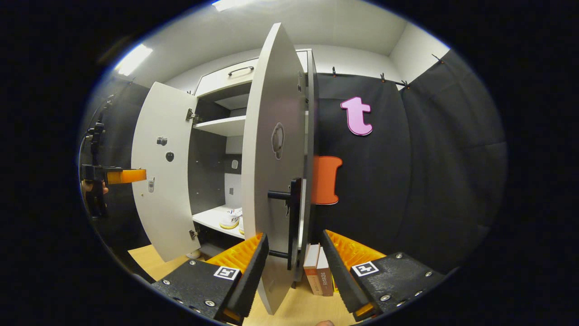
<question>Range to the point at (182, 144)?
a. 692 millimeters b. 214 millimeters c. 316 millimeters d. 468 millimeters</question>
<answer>d</answer>
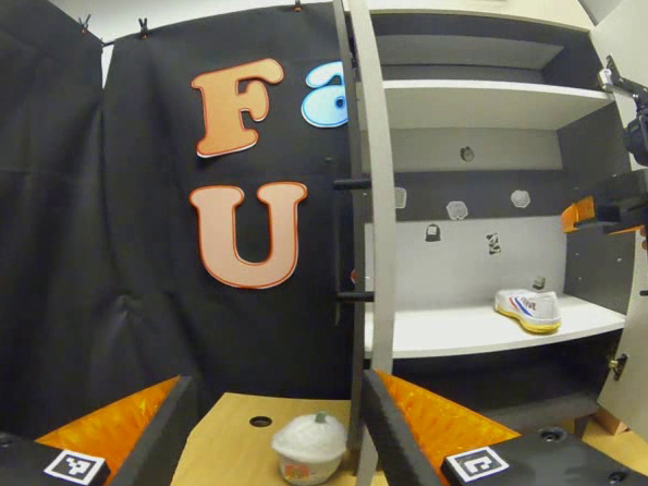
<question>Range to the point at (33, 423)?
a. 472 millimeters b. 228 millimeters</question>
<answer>a</answer>
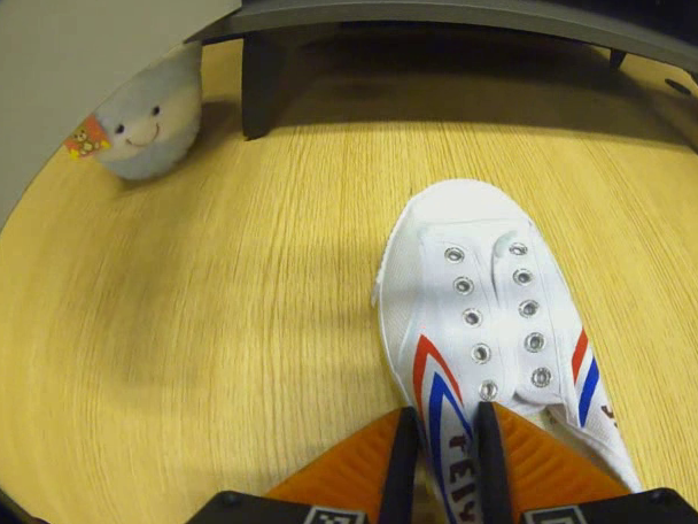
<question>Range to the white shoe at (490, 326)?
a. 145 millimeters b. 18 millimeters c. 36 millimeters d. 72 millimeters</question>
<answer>a</answer>
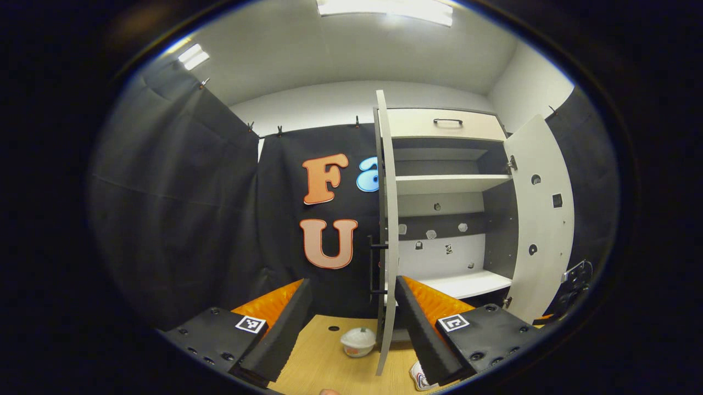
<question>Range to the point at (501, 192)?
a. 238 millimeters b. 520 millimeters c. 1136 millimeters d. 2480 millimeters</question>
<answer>b</answer>
